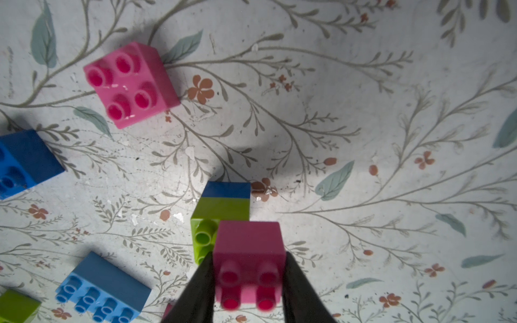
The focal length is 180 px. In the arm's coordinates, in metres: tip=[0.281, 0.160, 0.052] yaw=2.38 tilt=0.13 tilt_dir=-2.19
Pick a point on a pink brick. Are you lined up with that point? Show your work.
Pink brick: pixel (248, 240)
Spot straight below the gripper: (252, 261)
Error right in the picture ≈ -0.002 m
Error up in the picture ≈ 0.018 m
Picture right, in the arm's axes = (cos(yaw), sin(yaw)) = (cos(2.38), sin(2.38)) = (-0.724, 0.690)
Picture up, in the arm's axes = (-sin(yaw), cos(yaw)) = (-0.690, -0.724)
Move = error right × picture right + error up × picture up = -0.002 × (-0.724, 0.690) + 0.018 × (-0.690, -0.724) = (-0.011, -0.014) m
Goal = tip + move = (0.281, 0.160) + (-0.011, -0.014) = (0.270, 0.146) m
Distance to move = √((-0.011)² + (-0.014)²) = 0.018 m
Lined up (within 0.02 m)? 0.018 < 0.02, so yes
